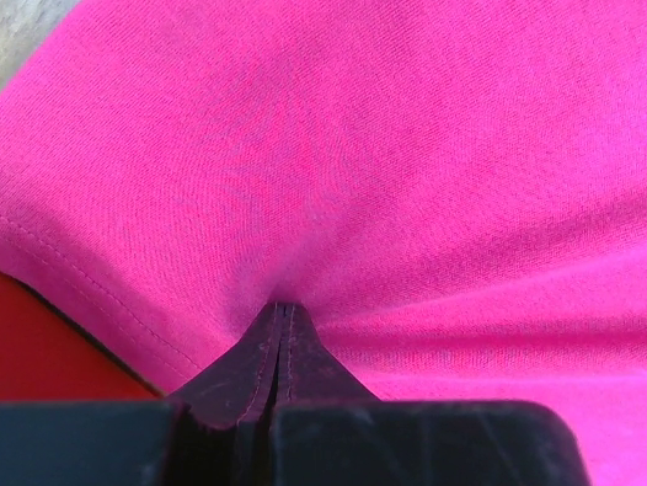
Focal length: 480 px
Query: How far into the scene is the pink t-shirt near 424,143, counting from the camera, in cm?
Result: 11.7 cm
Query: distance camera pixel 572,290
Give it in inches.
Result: 5.3 in
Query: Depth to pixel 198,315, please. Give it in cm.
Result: 14.8 cm
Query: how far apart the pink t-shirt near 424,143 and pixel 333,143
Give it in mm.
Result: 22 mm
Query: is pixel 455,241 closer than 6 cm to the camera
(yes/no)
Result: No
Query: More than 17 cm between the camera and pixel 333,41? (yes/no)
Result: No
